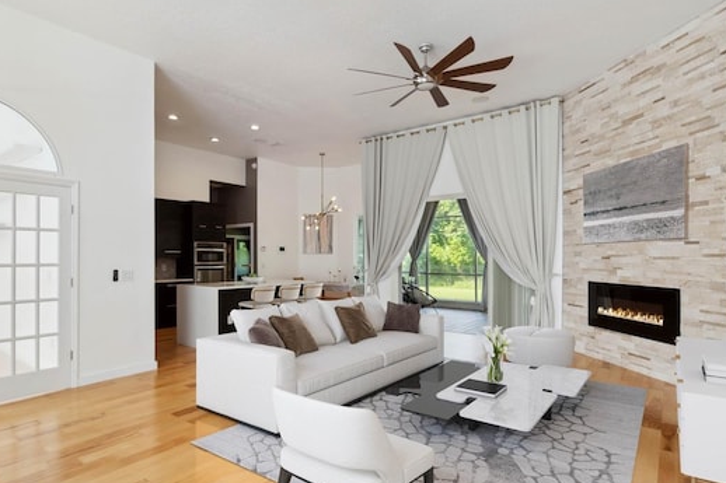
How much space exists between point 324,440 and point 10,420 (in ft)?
10.3

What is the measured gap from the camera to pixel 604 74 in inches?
220

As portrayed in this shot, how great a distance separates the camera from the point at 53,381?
13.3 feet

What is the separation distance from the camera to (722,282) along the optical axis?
4.28m

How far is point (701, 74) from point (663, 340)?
8.73ft

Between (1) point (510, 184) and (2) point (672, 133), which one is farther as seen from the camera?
(1) point (510, 184)

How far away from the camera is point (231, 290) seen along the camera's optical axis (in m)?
6.28

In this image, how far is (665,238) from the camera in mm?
4813

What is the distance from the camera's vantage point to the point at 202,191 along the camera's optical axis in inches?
346

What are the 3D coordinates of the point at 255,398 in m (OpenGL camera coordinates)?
(-0.83, -1.21, -3.26)

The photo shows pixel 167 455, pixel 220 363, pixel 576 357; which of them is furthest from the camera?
pixel 576 357

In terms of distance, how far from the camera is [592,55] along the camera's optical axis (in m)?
5.10

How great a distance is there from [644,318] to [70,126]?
6.42 metres

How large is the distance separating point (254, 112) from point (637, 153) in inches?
195

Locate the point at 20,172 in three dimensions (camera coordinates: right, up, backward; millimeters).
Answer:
(-3177, 636, -3848)

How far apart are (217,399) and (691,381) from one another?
3248mm

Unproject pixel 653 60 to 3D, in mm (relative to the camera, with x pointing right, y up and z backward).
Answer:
(3029, 1885, -4957)

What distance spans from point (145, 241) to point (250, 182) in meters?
4.92

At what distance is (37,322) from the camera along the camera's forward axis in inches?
158

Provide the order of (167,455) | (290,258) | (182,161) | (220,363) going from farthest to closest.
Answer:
(290,258) → (182,161) → (220,363) → (167,455)

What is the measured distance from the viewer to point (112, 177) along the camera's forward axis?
4.56 meters

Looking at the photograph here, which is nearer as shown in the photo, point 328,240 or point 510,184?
point 510,184

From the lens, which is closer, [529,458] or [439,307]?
[529,458]
